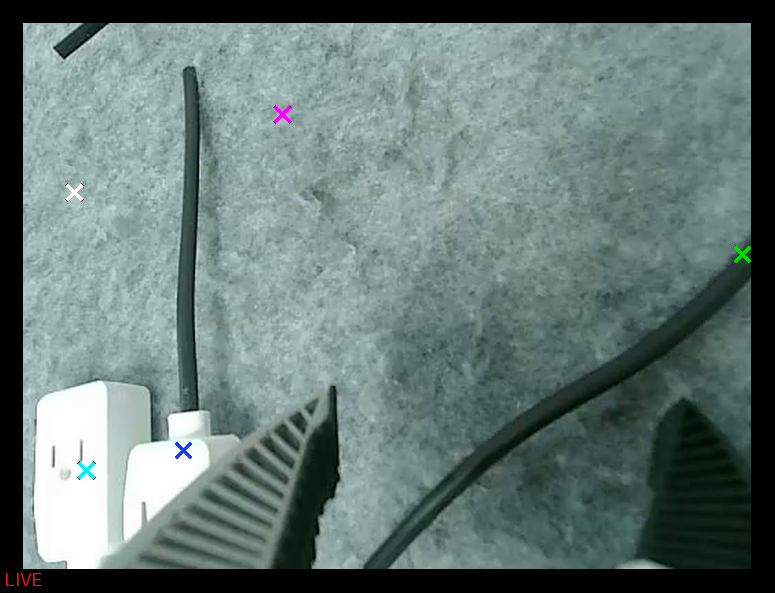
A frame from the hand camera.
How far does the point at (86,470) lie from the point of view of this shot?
15.4 centimeters.
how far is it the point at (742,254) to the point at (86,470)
15.4 centimeters.
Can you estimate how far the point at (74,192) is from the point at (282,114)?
7.8 centimeters.
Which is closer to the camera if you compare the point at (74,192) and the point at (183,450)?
The point at (183,450).
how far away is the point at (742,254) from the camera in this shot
12.1 centimeters.
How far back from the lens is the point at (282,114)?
17.4 centimeters.
